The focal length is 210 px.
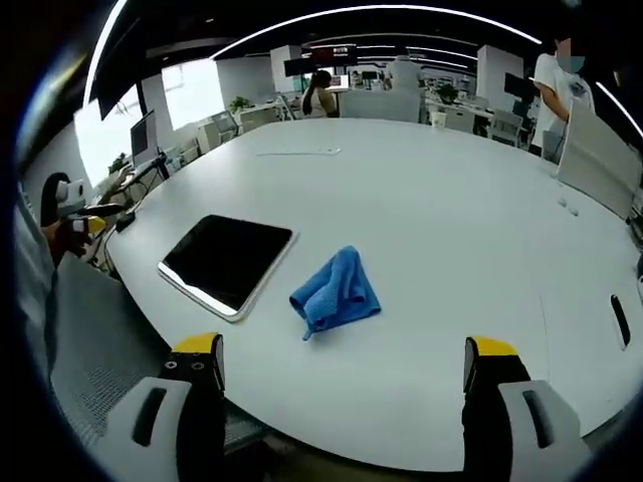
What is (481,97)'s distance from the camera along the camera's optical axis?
2.55 m

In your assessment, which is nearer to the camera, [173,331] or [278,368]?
[278,368]

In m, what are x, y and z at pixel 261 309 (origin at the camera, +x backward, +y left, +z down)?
(-0.222, 0.079, 0.075)

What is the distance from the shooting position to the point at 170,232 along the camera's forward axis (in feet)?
1.21

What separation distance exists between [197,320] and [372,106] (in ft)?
4.27

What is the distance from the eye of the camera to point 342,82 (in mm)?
2488

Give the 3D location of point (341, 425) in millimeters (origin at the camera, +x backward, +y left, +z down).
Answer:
(-129, -8, 153)

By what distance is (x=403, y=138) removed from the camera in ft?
2.29

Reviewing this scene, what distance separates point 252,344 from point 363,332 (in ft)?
0.38

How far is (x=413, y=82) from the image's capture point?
1.82 m

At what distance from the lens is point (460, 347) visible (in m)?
0.17

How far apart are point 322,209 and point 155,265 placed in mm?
336

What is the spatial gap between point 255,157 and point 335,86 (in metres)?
2.79

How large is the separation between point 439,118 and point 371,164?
0.66 meters

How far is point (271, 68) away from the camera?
3.90m

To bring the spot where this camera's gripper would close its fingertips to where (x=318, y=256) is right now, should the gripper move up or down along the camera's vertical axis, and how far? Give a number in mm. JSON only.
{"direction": "up", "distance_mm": 39}

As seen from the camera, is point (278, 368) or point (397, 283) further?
point (397, 283)

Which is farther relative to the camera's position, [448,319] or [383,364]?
[448,319]

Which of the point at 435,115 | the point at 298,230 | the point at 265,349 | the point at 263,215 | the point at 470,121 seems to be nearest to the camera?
the point at 265,349

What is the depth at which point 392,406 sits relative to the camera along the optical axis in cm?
13.8

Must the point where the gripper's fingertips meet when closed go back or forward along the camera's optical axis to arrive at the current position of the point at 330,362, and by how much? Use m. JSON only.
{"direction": "forward", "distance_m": 0.048}

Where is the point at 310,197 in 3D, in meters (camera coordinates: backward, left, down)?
(-0.394, 0.040, -0.089)

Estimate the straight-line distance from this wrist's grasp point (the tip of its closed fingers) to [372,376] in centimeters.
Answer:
7.7

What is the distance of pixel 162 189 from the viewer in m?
0.62

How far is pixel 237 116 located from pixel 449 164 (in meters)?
4.06

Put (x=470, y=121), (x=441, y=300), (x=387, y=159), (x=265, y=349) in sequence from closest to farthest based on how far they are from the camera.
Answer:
(x=265, y=349), (x=441, y=300), (x=387, y=159), (x=470, y=121)

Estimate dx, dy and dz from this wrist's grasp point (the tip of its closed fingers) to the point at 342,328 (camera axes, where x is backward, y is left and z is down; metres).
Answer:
(-0.074, 0.001, 0.030)
